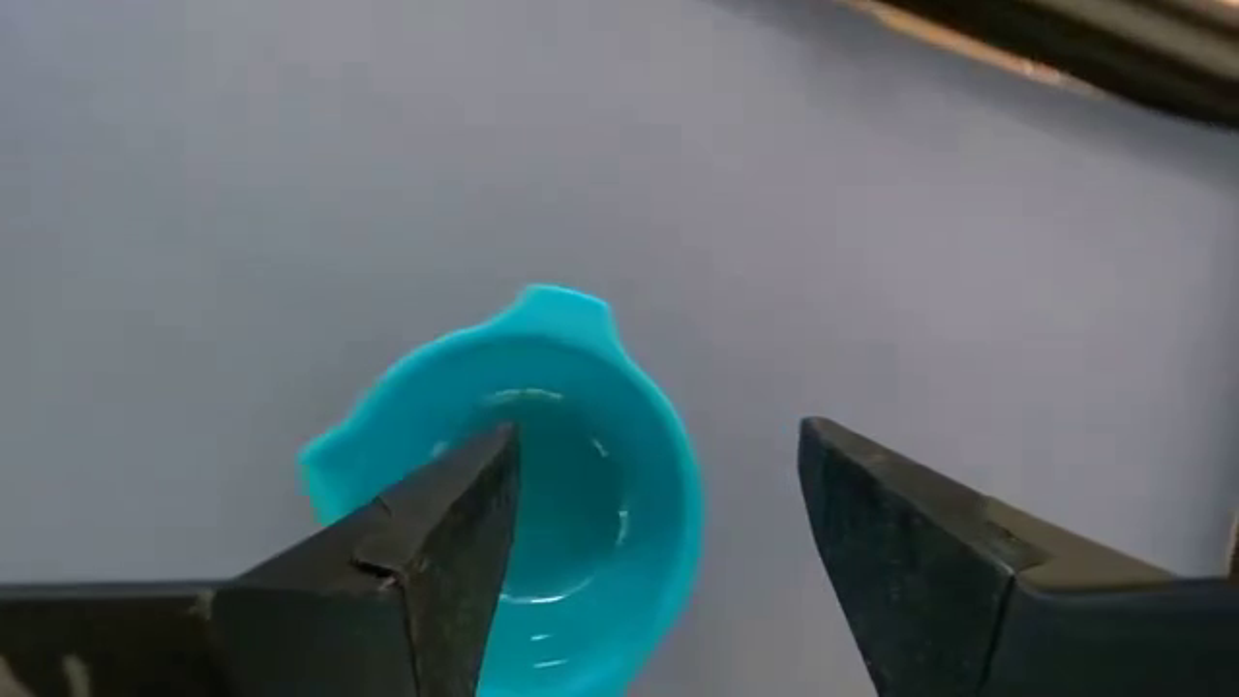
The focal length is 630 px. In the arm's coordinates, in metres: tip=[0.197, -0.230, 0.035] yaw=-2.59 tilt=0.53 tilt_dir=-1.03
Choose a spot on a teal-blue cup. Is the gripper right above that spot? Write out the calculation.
Teal-blue cup: at (535, 368)
Going straight down, the gripper lands at: (670, 458)
Offset right in the picture ≈ -0.028 m
Offset up in the picture ≈ 0.018 m
Picture right, in the arm's axes = (cos(yaw), sin(yaw)) = (cos(-2.59), sin(-2.59)) = (-0.852, -0.524)
Picture up, in the arm's axes = (-sin(yaw), cos(yaw)) = (0.524, -0.852)
Move = offset right × picture right + offset up × picture up = -0.028 × (-0.852, -0.524) + 0.018 × (0.524, -0.852) = (0.033, -0.001) m
Target = tip + move = (0.197, -0.230) + (0.033, -0.001) = (0.230, -0.231) m
Distance to move = √(0.033² + (-0.001)²) = 0.033 m
Lined up (within 0.02 m)? 0.033 ≥ 0.02, so no
